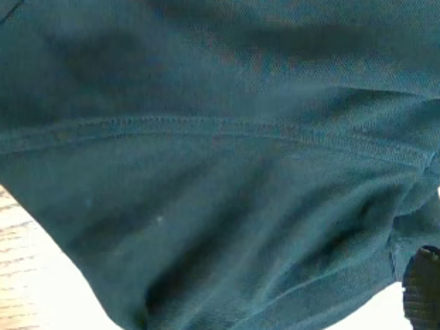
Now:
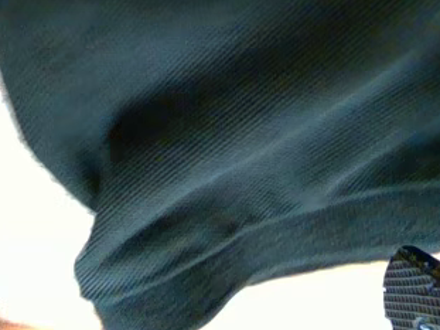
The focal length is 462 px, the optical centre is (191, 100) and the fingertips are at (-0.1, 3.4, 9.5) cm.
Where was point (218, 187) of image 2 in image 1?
[204, 312]
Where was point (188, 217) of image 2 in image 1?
out of view
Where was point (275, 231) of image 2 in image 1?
[245, 328]
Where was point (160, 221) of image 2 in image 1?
out of view
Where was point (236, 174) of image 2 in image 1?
[211, 303]
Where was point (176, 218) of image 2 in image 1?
out of view
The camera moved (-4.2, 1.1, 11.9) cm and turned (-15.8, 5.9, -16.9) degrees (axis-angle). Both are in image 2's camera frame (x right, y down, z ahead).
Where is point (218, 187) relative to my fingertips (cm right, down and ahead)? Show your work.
In image 1: (204, 312)
Lens distortion: small
Corrected for the turn = (204, 312) rotated by (15.8, -5.9, 16.9) degrees = (118, 163)
Disparity in x = 118 - 218 = -100 px
Pixels from centre = 118 - 191 = -73 px
Depth = (focal length * move right - pixels from centre * move ahead) / disparity = (462 * (-4.2) - (-73) * 11.9) / (-100) = (-1940.4 - (-868.7)) / (-100) = -1071.7 / (-100) = 10.7 cm
Right of the camera = (x - centre x) * depth / focal length = (218 - 191) * 10.7 / 462 = 0.6 cm
Down from the camera = (y - centre y) * depth / focal length = (187 - 100) * 10.7 / 462 = 2.0 cm
Offset = (right, down, depth) - fingertips = (0.6, 2.0, 10.7) - (-0.1, 3.4, 9.5) = (0.7, -1.4, 1.2) cm
Would closing now pinch that exact spot? no
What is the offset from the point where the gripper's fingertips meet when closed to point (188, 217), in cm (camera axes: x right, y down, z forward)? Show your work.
In image 1: out of view, so can't triangulate
Depth by eye ≈ 10.6 cm
Right of the camera = (x - centre x) * depth / focal length = (188 - 191) * 10.6 / 462 = -0.1 cm
Down from the camera = (y - centre y) * depth / focal length = (217 - 100) * 10.6 / 462 = 2.7 cm
Offset = (right, down, depth) - fingertips = (-0.1, 2.7, 10.6) - (-0.1, 3.4, 9.5) = (0.0, -0.7, 1.1) cm
Would closing now pinch that exact spot? maybe
